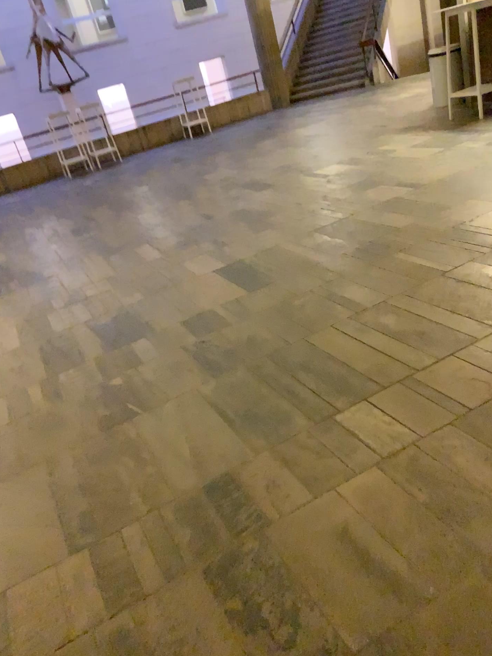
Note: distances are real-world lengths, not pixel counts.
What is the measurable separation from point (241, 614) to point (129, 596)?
330 millimetres

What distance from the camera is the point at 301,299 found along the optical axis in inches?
116

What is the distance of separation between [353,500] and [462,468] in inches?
13.0

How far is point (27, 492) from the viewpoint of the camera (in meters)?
2.02

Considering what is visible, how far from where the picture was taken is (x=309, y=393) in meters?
2.15

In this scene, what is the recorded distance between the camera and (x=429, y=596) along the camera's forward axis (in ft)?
4.25

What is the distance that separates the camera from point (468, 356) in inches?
82.2

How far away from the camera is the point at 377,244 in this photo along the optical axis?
3359mm

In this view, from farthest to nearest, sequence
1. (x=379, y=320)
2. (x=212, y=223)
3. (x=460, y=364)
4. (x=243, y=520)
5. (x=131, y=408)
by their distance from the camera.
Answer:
(x=212, y=223) → (x=379, y=320) → (x=131, y=408) → (x=460, y=364) → (x=243, y=520)

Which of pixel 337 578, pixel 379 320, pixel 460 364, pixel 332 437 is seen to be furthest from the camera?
pixel 379 320

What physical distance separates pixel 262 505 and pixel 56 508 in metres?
0.73

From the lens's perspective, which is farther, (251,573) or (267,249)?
(267,249)

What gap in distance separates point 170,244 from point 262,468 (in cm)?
291

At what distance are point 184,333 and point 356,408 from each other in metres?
1.19

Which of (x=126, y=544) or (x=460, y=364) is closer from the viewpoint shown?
(x=126, y=544)

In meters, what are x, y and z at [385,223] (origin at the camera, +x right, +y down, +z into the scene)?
(0.92, -0.69, 3.66)

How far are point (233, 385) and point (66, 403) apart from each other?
2.63 feet

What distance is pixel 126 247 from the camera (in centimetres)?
470

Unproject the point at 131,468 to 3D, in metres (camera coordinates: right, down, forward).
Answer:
(-0.41, 0.50, 1.99)

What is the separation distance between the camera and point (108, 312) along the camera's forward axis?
11.3 feet

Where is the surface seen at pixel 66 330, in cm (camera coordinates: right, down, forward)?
(-109, 1, 335)

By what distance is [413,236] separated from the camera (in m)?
3.33

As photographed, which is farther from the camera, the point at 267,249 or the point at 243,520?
the point at 267,249
